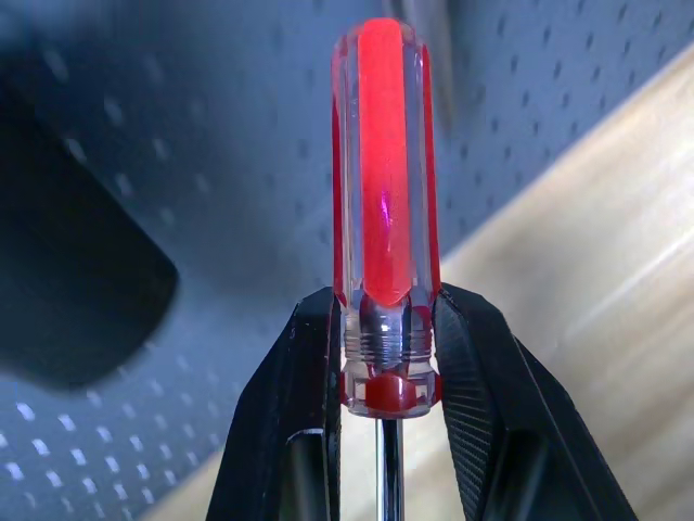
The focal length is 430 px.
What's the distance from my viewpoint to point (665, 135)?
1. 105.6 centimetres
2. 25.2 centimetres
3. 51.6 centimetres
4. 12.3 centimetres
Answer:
2.
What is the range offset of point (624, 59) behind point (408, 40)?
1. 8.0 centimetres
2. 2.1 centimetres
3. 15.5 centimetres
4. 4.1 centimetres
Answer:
3.
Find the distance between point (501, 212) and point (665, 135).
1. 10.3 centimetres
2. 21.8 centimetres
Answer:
1.
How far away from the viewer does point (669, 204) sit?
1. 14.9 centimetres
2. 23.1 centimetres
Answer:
2.
